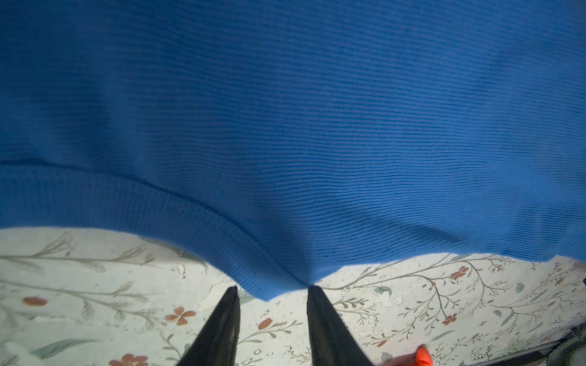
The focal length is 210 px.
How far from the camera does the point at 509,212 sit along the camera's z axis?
12.7 cm

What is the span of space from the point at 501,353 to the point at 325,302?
16.72 inches

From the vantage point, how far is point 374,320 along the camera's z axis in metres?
0.170

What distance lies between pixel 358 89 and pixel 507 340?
42.4cm

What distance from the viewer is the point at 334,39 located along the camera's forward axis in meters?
0.069

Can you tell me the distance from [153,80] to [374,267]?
5.99 inches

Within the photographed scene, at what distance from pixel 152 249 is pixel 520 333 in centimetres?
45.8

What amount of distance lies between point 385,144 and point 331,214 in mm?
37

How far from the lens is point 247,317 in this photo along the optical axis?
129mm

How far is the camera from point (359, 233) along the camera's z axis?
0.336 ft

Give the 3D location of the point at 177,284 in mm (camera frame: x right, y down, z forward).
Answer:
(-50, 49, 104)

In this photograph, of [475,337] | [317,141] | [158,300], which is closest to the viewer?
[317,141]

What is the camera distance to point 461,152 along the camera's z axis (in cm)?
9.7

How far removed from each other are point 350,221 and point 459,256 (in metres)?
0.125

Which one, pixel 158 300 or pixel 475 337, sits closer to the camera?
pixel 158 300

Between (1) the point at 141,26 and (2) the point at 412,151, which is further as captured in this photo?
(2) the point at 412,151

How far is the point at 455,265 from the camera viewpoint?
16.2 cm

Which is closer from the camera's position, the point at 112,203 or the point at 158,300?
the point at 112,203

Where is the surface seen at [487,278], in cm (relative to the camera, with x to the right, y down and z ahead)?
(19.1, 8.1, 18.5)

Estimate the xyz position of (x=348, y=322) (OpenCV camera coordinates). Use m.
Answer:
(0.057, 0.104, 0.161)

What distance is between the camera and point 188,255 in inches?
3.87

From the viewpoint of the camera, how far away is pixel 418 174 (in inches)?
3.81

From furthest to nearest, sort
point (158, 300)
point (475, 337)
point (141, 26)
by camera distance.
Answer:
point (475, 337) > point (158, 300) > point (141, 26)
